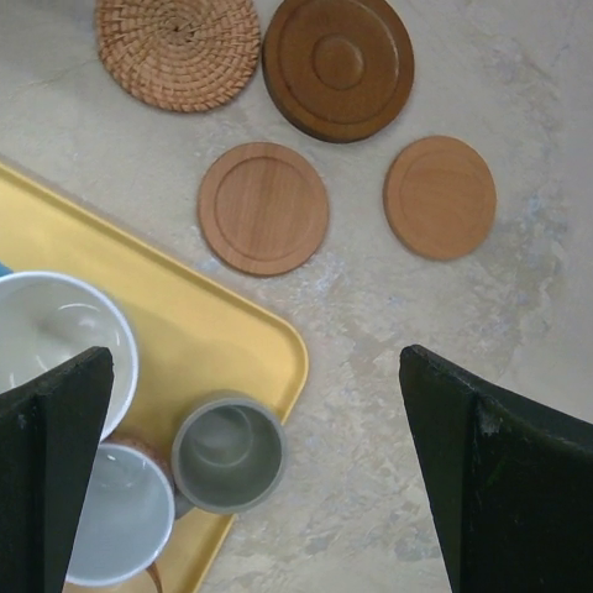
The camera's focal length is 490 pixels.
With respect to the fingers, the dark wooden coaster at <337, 56> is located on the right.
The gap from the gripper tips to the woven coaster at <180, 54> is around 248 mm.
